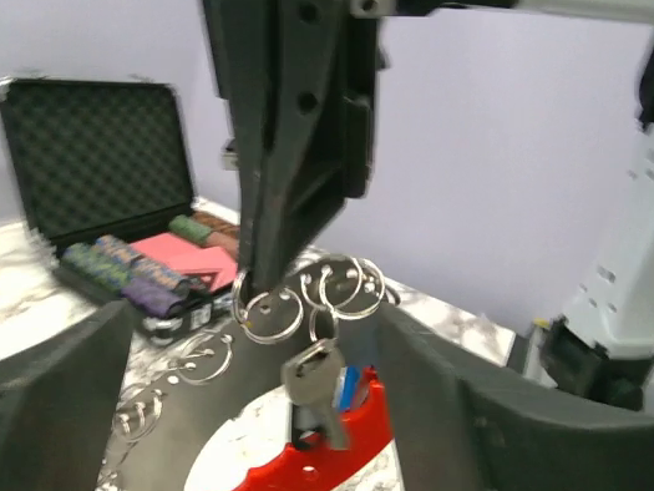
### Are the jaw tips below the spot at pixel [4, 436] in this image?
No.

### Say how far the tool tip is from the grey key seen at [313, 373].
Around 33 millimetres.

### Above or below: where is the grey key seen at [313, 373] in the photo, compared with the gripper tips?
Below.

